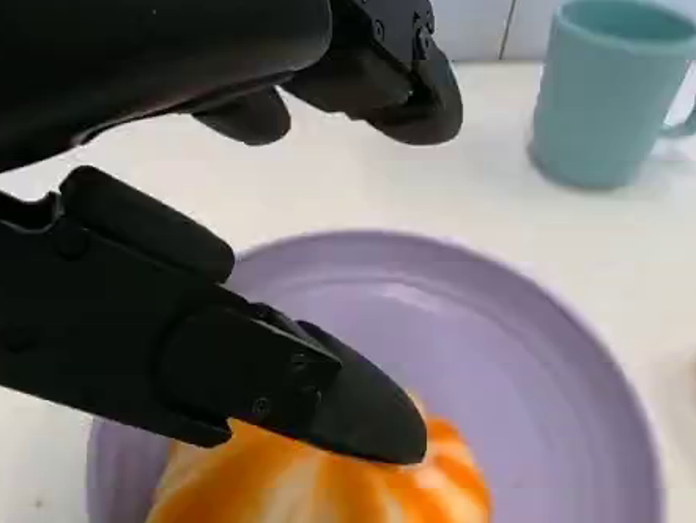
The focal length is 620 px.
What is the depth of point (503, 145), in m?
0.421
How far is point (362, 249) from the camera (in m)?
0.300
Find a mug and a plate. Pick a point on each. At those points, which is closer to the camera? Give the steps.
Mug: pixel (621, 52), depth ≈ 31.7 cm
Plate: pixel (466, 333), depth ≈ 28.3 cm
Depths: 28.3 < 31.7
Answer: plate
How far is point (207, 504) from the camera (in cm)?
18.0
